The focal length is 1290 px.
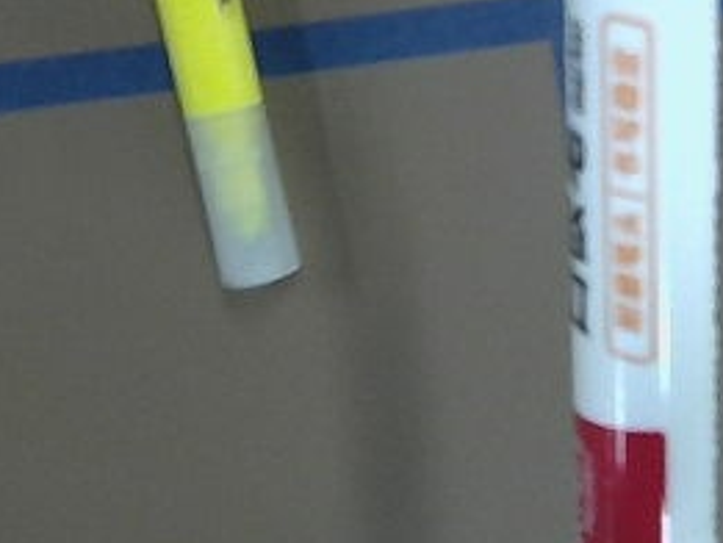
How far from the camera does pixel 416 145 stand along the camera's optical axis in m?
0.26

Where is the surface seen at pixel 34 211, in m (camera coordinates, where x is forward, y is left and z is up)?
(0.277, 0.066, 0.013)

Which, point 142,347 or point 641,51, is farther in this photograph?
point 142,347

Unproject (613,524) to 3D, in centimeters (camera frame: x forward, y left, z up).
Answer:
(12.4, -2.4, -2.4)

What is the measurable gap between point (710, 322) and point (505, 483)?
166 millimetres

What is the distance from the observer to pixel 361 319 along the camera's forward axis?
275mm

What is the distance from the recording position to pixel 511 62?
0.840 ft

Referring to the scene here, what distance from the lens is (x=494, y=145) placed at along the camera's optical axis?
26.1cm

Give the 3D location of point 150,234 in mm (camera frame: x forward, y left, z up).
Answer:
(275, 43, 8)

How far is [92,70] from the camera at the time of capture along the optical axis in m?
0.27

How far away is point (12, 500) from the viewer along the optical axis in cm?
29.4

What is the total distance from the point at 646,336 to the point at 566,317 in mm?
153

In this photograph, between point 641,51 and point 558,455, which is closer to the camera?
point 641,51

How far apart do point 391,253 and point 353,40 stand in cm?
4.5

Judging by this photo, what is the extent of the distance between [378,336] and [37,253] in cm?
7.2

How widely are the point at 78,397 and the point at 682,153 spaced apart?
198mm

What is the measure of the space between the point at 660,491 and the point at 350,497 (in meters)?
0.17

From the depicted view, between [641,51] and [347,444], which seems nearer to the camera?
[641,51]

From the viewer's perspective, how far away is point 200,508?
29.0 centimetres

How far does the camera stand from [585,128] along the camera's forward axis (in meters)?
0.12

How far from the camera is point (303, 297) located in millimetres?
275
